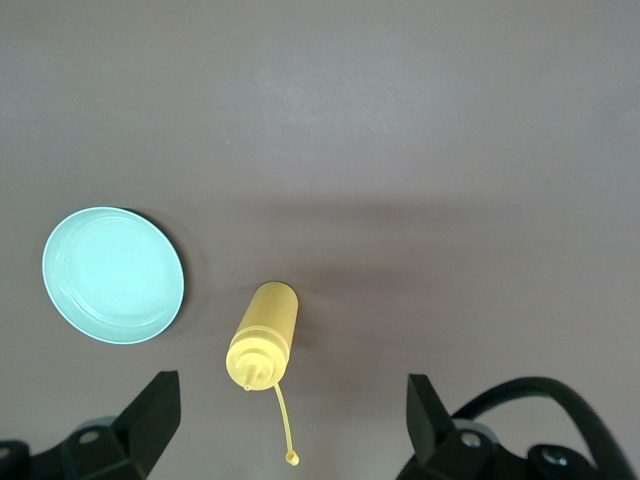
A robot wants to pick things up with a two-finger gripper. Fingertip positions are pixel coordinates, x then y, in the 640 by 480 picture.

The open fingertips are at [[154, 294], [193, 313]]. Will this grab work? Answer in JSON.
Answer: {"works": true}

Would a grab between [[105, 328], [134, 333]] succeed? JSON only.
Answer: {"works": false, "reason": "too_narrow"}

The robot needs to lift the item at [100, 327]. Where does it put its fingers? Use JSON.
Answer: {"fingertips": [[128, 315], [137, 347]]}

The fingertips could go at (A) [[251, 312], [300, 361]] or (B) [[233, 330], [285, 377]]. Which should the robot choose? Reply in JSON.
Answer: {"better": "B", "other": "slips"}

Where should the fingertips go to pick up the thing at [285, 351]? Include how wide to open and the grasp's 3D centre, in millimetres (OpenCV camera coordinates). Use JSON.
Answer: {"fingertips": [[222, 339], [296, 367]], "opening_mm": 82, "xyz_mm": [-66, 118, 408]}

